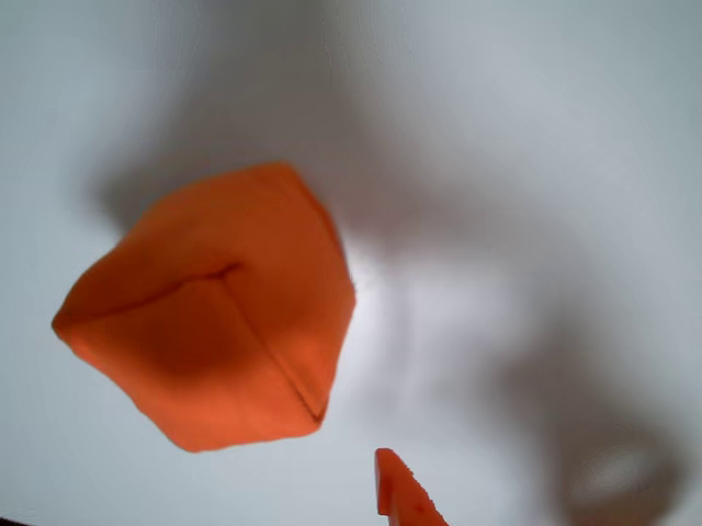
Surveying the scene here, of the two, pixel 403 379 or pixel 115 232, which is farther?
pixel 403 379

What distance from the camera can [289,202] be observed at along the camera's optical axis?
0.14 metres

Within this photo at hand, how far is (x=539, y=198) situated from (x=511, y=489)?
0.19 metres

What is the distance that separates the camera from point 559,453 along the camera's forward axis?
228mm

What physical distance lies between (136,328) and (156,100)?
0.08 m

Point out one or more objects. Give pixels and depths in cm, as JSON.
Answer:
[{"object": "bag", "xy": [214, 312], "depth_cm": 11.1}]

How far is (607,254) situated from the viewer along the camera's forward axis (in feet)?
0.57

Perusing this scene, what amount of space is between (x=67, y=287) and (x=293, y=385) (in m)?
0.12

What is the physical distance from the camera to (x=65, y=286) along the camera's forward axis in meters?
0.17

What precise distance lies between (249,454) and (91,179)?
0.16m

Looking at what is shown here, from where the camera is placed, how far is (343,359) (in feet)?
0.63

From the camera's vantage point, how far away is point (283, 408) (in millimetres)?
119

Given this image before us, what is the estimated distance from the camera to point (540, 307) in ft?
0.60

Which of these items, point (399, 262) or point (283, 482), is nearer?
point (399, 262)

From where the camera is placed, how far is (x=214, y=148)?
0.15m

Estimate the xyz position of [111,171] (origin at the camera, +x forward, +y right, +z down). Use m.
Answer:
(0.148, -0.092, -0.038)

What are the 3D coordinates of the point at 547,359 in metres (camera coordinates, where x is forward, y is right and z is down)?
(0.196, 0.102, 0.047)
